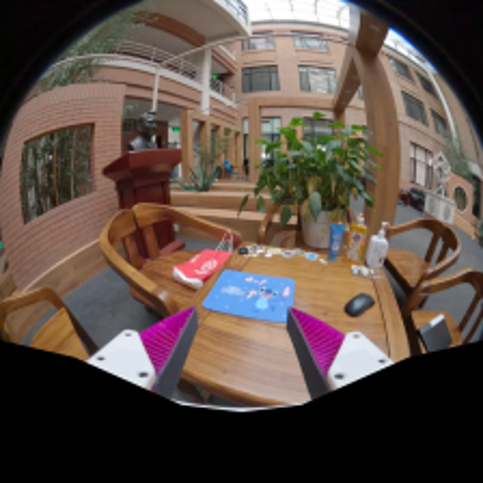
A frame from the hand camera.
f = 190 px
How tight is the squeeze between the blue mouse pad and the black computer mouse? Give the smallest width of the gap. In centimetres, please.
about 16.6 cm
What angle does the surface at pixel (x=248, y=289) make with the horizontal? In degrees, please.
about 1°
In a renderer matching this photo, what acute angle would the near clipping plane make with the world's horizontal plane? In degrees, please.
about 65°
